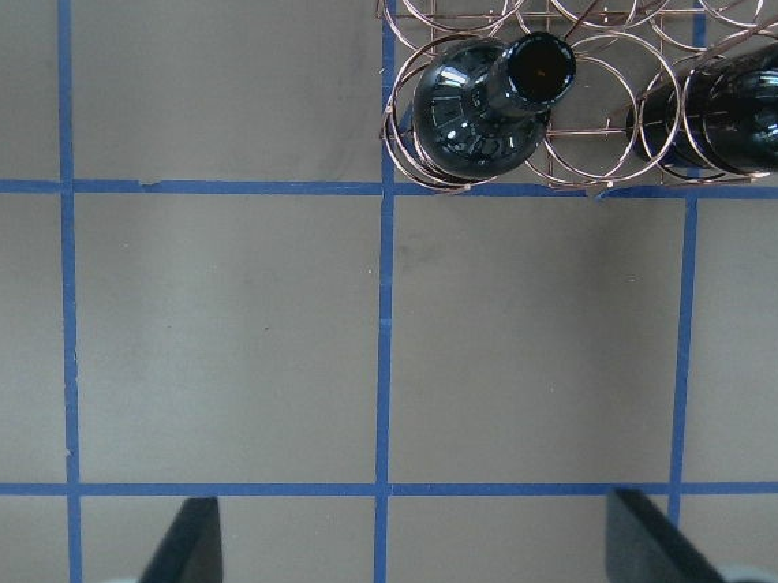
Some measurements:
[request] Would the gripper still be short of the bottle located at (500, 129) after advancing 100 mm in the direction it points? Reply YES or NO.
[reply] YES
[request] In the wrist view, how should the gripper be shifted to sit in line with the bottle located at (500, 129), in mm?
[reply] right by 54 mm / up by 114 mm
